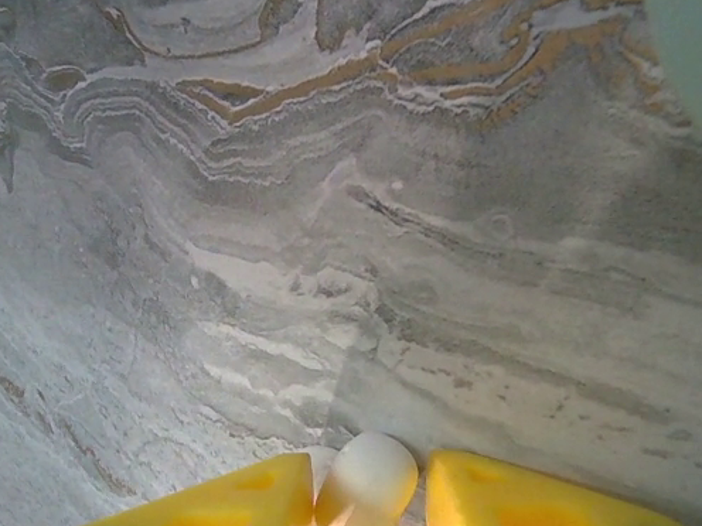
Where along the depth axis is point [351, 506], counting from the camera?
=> 89 mm.
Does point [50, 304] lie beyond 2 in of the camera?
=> Yes.
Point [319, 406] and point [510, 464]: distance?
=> 37 mm.
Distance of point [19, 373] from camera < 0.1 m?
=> No.
